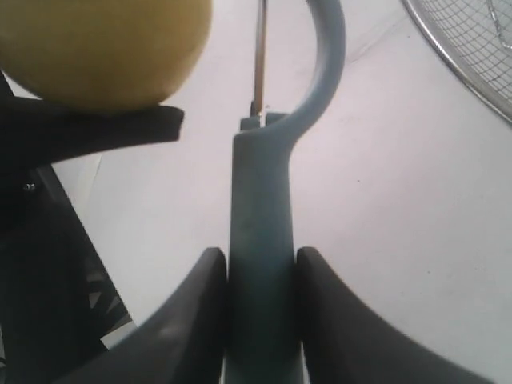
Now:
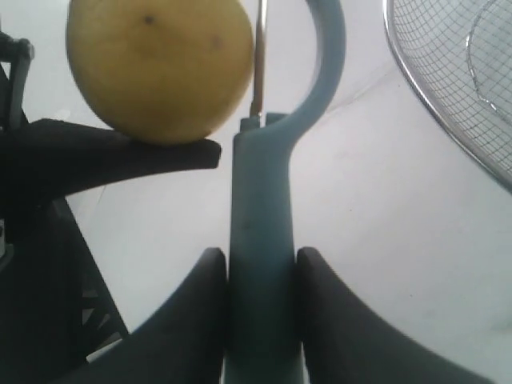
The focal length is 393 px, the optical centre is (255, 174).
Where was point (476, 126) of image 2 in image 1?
[499, 77]
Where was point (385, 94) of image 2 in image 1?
[394, 48]
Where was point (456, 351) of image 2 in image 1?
[480, 328]
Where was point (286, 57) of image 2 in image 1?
[282, 13]
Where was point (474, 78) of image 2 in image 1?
[496, 21]
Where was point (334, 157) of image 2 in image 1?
[339, 122]
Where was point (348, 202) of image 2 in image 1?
[356, 170]
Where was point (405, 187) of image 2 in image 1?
[419, 151]
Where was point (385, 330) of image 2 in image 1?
on the gripper
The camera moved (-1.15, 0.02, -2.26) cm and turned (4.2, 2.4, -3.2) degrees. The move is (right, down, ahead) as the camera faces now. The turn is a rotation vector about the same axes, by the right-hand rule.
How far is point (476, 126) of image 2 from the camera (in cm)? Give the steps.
Match in image 1: (499, 77)
Lens distortion: small
With the camera's turn undone = (499, 77) rotated by (-4.2, -2.4, 3.2) degrees = (478, 122)
Disparity in y = 122 - 126 = -4 px, too small to triangulate
Depth by eye ≈ 25.8 cm
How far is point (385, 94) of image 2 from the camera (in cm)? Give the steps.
Match in image 1: (394, 48)
Lens distortion: small
With the camera's turn undone = (394, 48) rotated by (-4.2, -2.4, 3.2) degrees = (379, 88)
Disparity in x = 379 - 385 = -6 px, too small to triangulate
Depth by eye ≈ 29.1 cm
